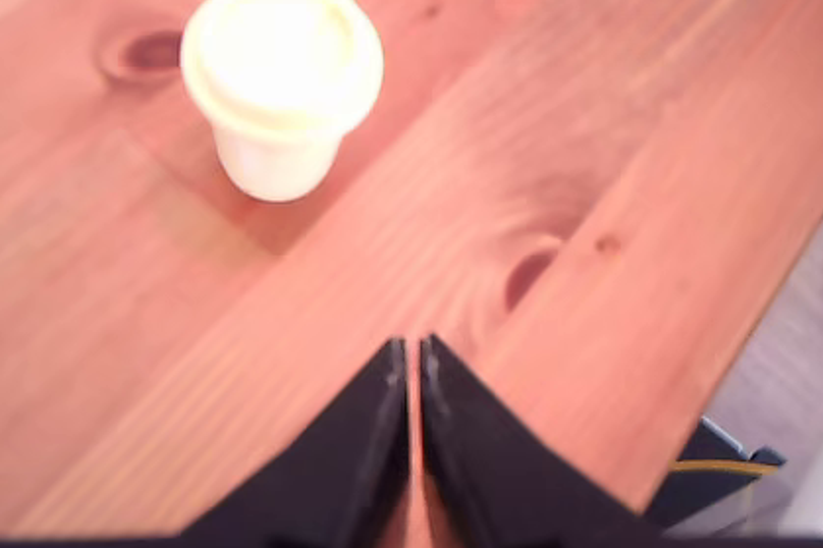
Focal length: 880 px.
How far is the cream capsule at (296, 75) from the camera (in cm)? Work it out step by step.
Physical span ≈ 3.6 cm
Edge pixels: (206, 119), (378, 36)
Span in the image = √((378 - 206)² + (119 - 36)²) = 191 px
Distance = focal length · physical span / span in the image = 880 · 3.6 / 191 = 16.6 cm
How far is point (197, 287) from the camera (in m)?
0.182
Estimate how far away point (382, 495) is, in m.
0.092
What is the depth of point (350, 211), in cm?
19.5
